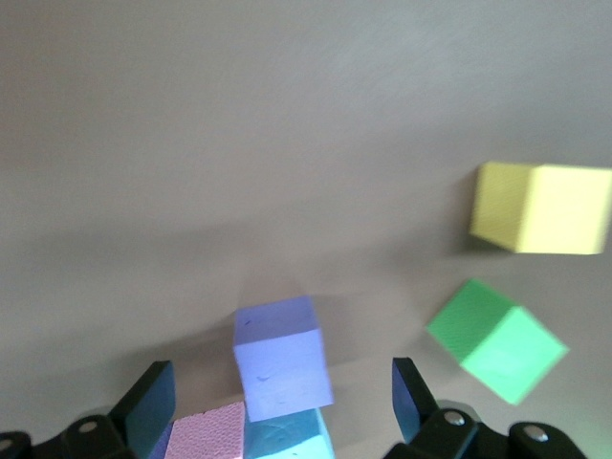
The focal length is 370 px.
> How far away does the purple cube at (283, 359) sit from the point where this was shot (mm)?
240 millimeters
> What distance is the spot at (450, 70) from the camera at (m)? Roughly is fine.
0.28 meters
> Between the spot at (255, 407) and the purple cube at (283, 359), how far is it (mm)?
39 millimeters
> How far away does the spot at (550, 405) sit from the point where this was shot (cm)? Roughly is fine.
37 centimeters
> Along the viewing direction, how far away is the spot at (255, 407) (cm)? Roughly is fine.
24 centimeters
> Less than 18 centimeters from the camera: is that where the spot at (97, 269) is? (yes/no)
No
